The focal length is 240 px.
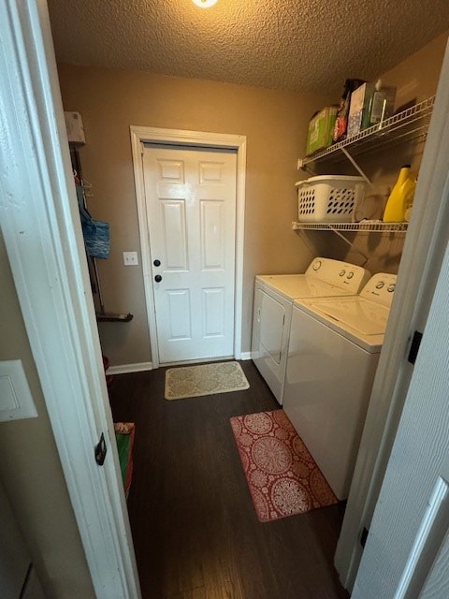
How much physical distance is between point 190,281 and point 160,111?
1.41m

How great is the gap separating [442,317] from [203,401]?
1.93 metres

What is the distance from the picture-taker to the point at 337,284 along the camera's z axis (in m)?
2.04

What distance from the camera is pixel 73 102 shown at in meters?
1.84

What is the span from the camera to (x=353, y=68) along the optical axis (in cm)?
180

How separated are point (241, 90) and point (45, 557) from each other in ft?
9.26

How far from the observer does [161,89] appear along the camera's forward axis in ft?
6.27

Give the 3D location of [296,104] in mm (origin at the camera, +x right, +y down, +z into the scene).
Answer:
(639, -1718, 2133)

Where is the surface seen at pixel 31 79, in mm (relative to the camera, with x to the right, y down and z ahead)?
(-274, -313, 344)

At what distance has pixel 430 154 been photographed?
1.98 feet

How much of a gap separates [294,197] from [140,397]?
92.1 inches

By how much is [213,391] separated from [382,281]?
5.29 ft

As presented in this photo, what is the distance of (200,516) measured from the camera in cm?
126

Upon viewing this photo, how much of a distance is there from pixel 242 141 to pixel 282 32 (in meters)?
0.73

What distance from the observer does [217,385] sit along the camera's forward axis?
7.49 feet

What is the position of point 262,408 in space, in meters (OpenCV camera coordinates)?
(0.31, 0.90, 2.01)

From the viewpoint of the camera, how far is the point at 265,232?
2383mm

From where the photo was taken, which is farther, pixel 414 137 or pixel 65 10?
pixel 414 137

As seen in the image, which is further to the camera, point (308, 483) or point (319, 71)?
point (319, 71)

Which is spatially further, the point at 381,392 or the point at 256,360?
the point at 256,360

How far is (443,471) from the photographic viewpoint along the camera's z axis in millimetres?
432

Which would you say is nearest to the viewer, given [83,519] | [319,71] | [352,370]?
[83,519]

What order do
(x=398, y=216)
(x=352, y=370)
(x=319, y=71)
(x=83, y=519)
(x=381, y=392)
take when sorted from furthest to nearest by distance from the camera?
(x=319, y=71) > (x=398, y=216) > (x=352, y=370) > (x=381, y=392) > (x=83, y=519)
